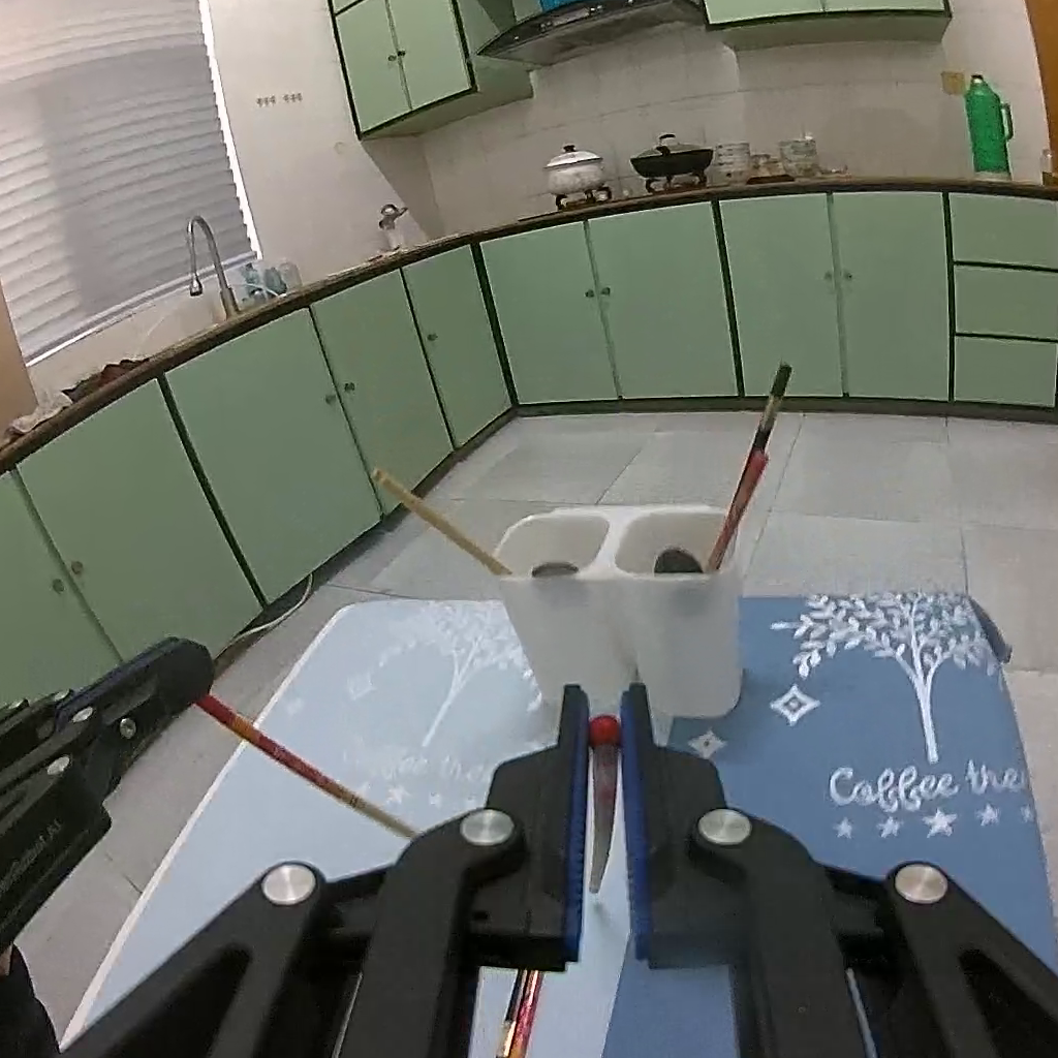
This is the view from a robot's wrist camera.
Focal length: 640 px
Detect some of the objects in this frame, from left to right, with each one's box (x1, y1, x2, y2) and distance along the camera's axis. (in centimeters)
- white cooking pot: [546, 145, 605, 196], 206.9 cm
- green thermos: [965, 73, 1014, 179], 129.4 cm

